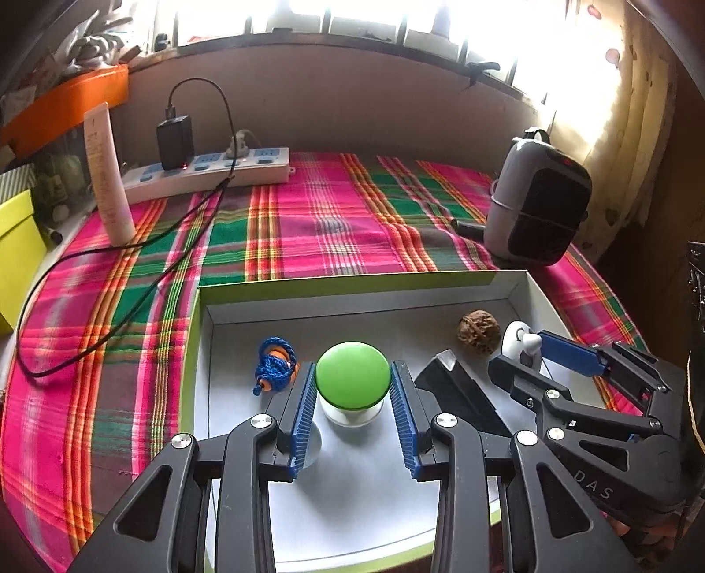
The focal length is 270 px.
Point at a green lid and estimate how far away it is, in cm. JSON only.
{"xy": [353, 377], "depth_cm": 10.9}
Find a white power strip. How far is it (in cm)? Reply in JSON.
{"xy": [263, 165], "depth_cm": 28.0}
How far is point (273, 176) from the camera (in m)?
0.29
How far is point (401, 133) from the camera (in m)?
0.45
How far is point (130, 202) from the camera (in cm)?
24.8
